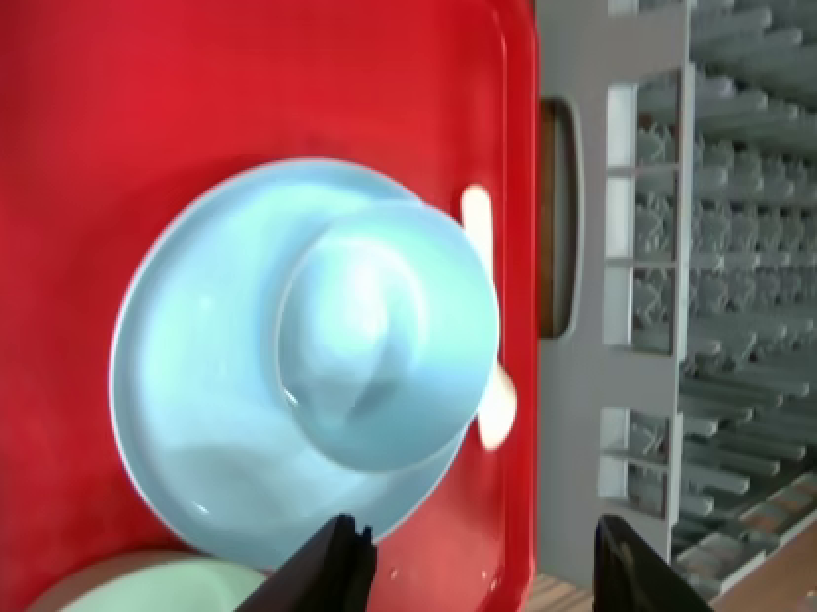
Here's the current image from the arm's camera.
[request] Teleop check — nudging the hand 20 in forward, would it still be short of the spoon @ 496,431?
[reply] nope
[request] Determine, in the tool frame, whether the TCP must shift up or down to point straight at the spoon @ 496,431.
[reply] down
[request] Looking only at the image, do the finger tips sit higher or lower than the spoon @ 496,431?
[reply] lower
